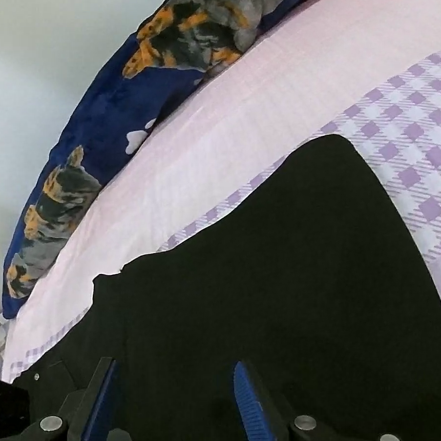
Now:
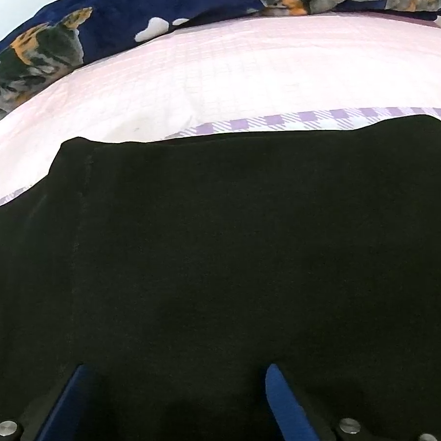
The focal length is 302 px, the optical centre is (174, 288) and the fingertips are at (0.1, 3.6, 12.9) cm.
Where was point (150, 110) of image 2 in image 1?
[145, 228]
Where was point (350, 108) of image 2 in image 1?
[266, 169]
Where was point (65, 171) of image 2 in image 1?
[100, 298]
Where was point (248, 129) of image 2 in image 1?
[196, 231]
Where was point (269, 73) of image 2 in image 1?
[211, 159]
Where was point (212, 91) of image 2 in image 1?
[176, 199]
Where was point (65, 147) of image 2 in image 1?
[96, 282]
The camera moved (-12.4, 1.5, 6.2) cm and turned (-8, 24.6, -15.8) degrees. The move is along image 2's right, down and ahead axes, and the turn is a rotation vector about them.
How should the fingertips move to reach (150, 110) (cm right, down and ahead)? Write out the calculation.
Same point in image 1: (145, 228)
Lens distortion: large, but it mostly cancels out here
Corrected for the turn = (145, 228) rotated by (8, -24.6, 15.8) degrees = (25, 144)
Parallax in x = 25 - 150 = -125 px
Pixels from centre = 25 - 174 = -149 px
Depth = (focal length * move right - pixels from centre * move ahead) / parallax = (302 * (-12.4) - (-149) * 6.2) / (-125) = (-3744.8 - (-923.8)) / (-125) = -2821 / (-125) = 22.6 cm
Right of the camera: about -2.1 cm
Down from the camera: about -15.3 cm
From the fingertips = (right, down, depth) - fingertips = (-2.1, -15.3, 22.6) - (0.1, 3.6, 12.9) = (-2.2, -18.9, 9.7) cm
Between the fingers? no
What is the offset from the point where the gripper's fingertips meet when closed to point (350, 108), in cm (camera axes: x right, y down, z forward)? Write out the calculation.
Same point in image 1: (266, 169)
Lens distortion: too large to triangulate
Depth by eye: about 16.6 cm
Right of the camera: about 13.0 cm
Down from the camera: about -13.3 cm
From the fingertips = (right, down, depth) - fingertips = (13.0, -13.3, 16.6) - (0.1, 3.6, 12.9) = (12.9, -16.9, 3.7) cm
Between the fingers? no
